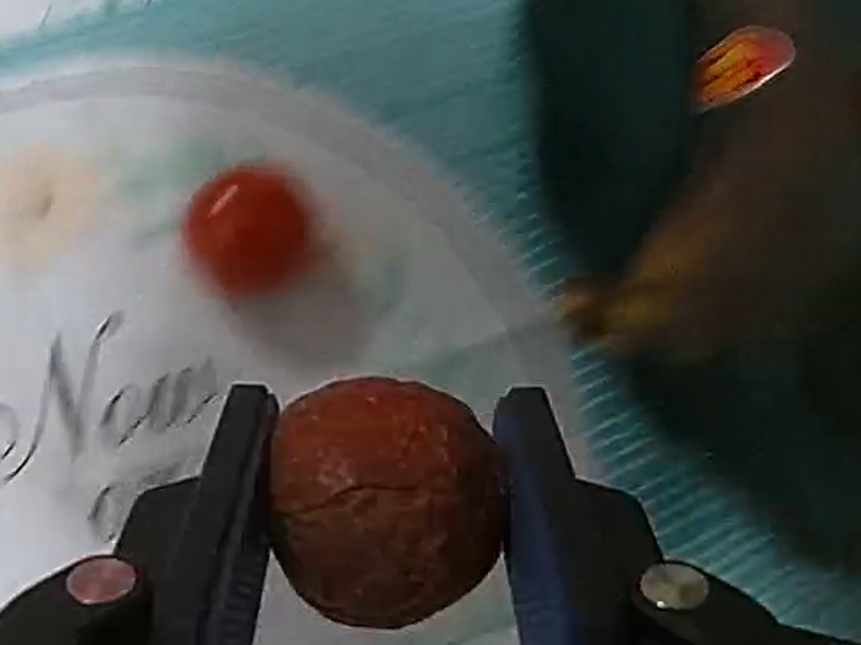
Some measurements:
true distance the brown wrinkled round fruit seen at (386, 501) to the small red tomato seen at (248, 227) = 3 inches
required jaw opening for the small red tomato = 1 inch
